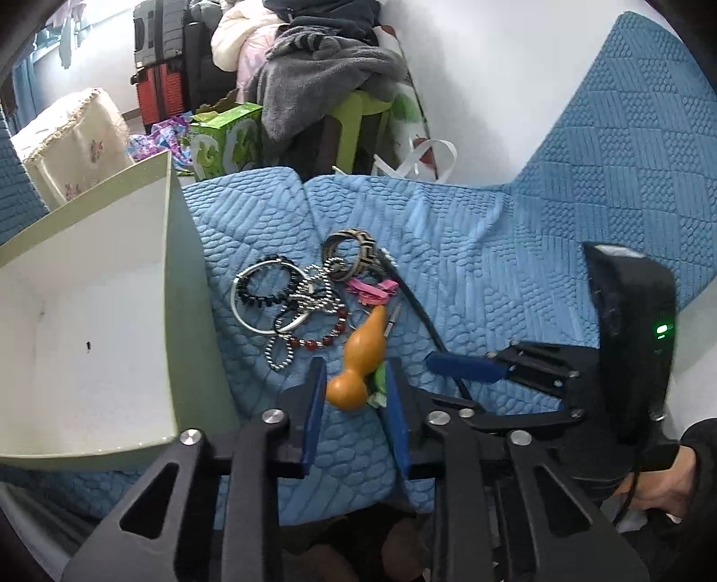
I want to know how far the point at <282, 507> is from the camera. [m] Around 0.137 meters.
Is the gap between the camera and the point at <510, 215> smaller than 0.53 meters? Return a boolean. true
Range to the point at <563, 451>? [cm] Somewhere near 7.6 centimeters.
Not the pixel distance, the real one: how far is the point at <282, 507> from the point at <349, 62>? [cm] 64.9 centimeters
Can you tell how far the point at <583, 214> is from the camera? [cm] Approximately 29.4 centimeters.
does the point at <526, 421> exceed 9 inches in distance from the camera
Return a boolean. false
